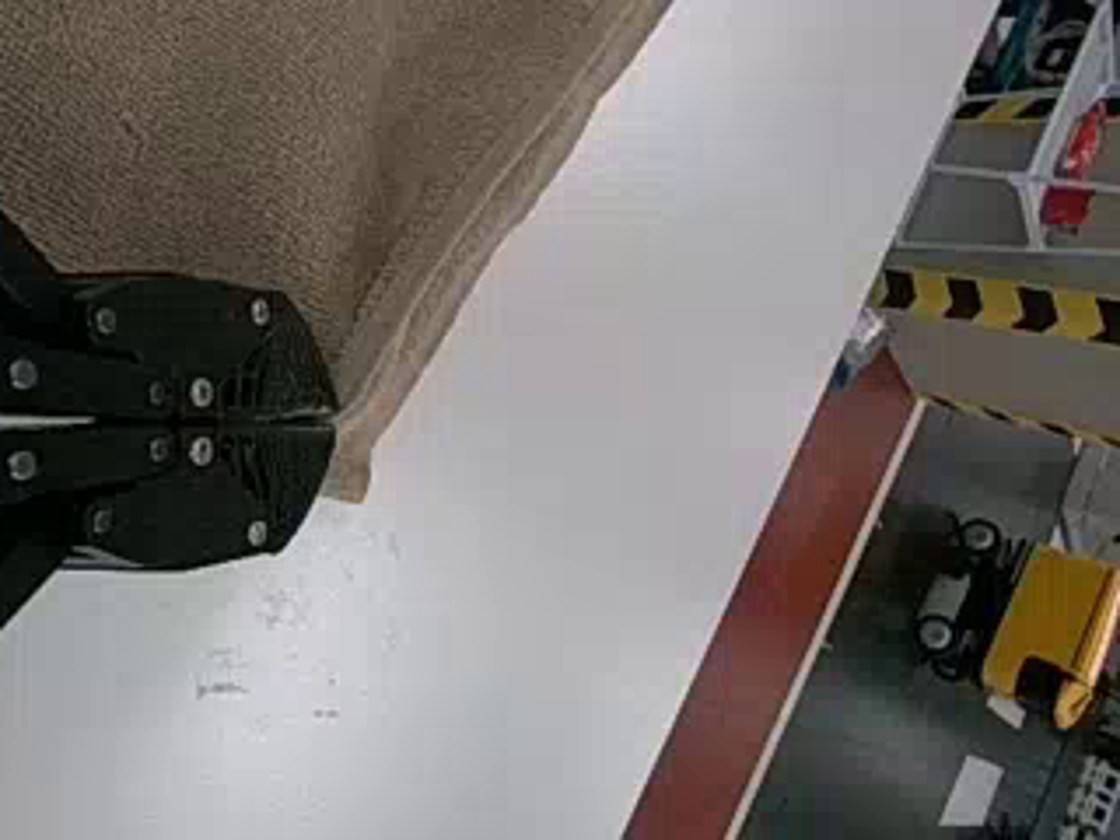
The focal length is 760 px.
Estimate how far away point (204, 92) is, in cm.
20.2
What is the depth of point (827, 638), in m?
2.903
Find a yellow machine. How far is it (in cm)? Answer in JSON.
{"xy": [1058, 624], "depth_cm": 338.2}
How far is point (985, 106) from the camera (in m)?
2.312
